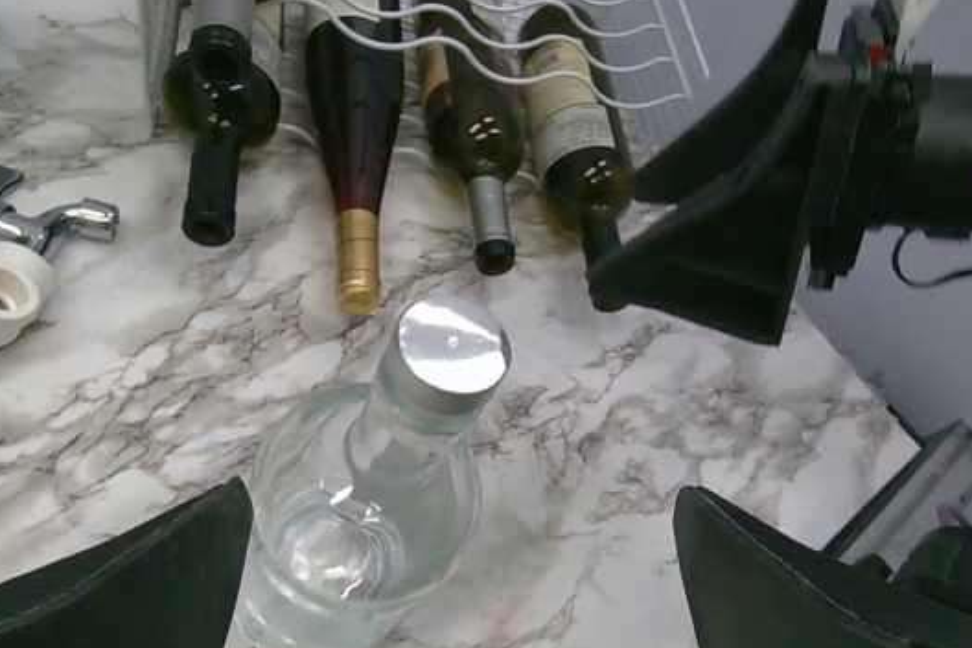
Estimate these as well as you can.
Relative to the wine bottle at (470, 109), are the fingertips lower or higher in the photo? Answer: lower
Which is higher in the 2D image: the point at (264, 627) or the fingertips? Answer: the fingertips
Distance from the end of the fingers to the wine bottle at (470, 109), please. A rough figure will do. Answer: roughly 44 cm
